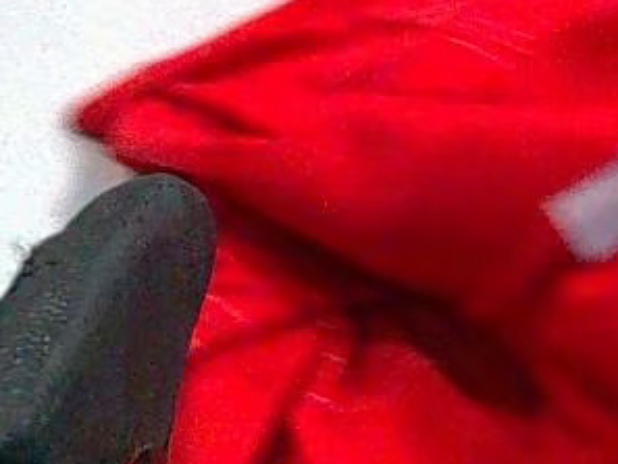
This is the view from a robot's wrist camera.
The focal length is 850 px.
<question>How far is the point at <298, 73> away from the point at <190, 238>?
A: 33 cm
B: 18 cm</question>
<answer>B: 18 cm</answer>
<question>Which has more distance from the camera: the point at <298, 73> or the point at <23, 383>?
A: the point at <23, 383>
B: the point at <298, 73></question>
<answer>B: the point at <298, 73></answer>
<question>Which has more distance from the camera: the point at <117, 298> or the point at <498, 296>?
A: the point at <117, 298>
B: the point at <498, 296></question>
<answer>B: the point at <498, 296></answer>
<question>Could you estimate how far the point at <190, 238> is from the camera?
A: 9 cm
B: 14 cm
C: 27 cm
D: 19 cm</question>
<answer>A: 9 cm</answer>
